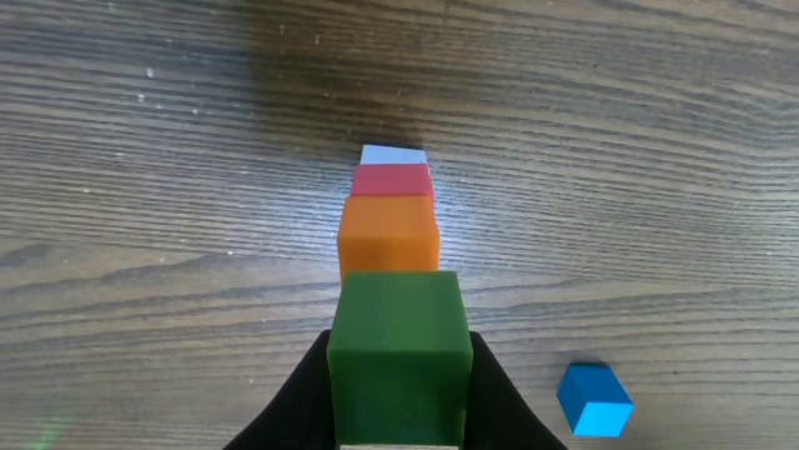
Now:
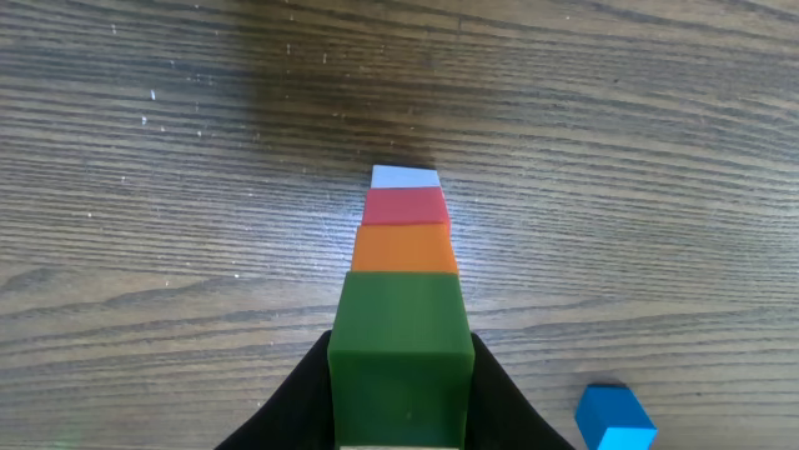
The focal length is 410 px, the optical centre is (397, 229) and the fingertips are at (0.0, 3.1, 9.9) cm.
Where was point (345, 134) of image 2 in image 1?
[336, 114]
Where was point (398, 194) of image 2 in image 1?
[386, 168]
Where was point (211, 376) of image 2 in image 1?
[205, 353]
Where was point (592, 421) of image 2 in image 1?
[573, 398]
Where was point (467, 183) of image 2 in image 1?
[454, 163]
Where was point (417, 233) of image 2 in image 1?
[402, 204]
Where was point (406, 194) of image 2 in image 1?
[393, 168]
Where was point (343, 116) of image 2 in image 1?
[335, 97]
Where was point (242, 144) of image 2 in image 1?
[237, 122]
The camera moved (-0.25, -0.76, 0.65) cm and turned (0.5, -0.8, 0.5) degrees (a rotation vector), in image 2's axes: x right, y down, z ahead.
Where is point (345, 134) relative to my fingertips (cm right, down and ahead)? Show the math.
Same point in image 1: (336, 114)
Lens distortion: small
Corrected for the turn = (336, 114) rotated by (-0.5, 0.8, -0.5) degrees = (341, 119)
Shift in y = 119 − 134 = -15 px
Pixels from centre = 119 − 229 = -110 px
Depth = (focal length × move down − pixels from centre × move ahead) / shift = (410 × (-0.76) − (-110) × 0.65) / (-15) = (-311.6 − (-71.5)) / (-15) = -240.1 / (-15) = 16.0 cm
Right of the camera = (x − centre x) × depth / focal length = (345 − 397) × 16.0 / 410 = -2.0 cm
Down from the camera = (y − centre y) × depth / focal length = (134 − 229) × 16.0 / 410 = -3.7 cm
Offset = (right, down, depth) − fingertips = (-2.0, -3.7, 16.0) − (0.0, 3.1, 9.9) = (-2.0, -6.8, 6.1) cm
Would closing now pinch that exact spot? no
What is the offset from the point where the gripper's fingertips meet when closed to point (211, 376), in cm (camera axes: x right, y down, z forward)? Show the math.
Same point in image 1: (205, 353)
Lens distortion: small
Corrected for the turn = (205, 353) rotated by (-0.5, 0.8, -0.5) degrees = (213, 358)
Shift in y = 358 − 376 = -18 px
Pixels from centre = 358 − 229 = 129 px
Depth = (focal length × move down − pixels from centre × move ahead) / shift = (410 × (-0.76) − 129 × 0.65) / (-18) = (-311.6 − 83.85) / (-18) = -395.45 / (-18) = 22.0 cm
Right of the camera ≈ -10.1 cm
Down from the camera ≈ 8.0 cm
Offset = (right, down, depth) − fingertips = (-10.1, 8.0, 22.0) − (0.0, 3.1, 9.9) = (-10.1, 4.9, 12.1) cm
Would closing now pinch that exact spot? no
